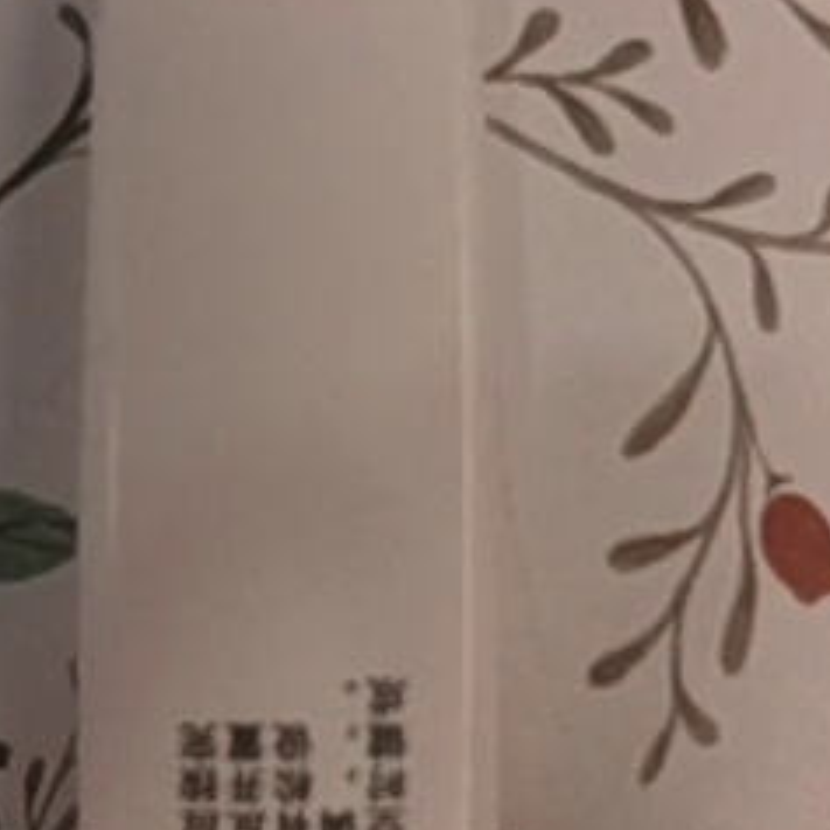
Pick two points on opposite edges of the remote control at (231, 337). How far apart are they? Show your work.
Real size ≈ 2.7 cm
Edge pixels: (89, 337), (481, 337)
Apparent size = 481 - 89 = 392 px
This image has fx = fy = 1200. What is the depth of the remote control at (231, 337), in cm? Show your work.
Depth = focal length · real size / apparent size = 1200 · 2.7 / 392 = 8.3 cm
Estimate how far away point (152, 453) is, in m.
0.078
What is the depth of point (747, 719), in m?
0.097
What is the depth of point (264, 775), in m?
0.074
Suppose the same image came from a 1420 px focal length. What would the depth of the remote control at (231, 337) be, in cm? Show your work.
Depth = focal length · real size / apparent size = 1420 · 2.7 / 392 = 9.8 cm
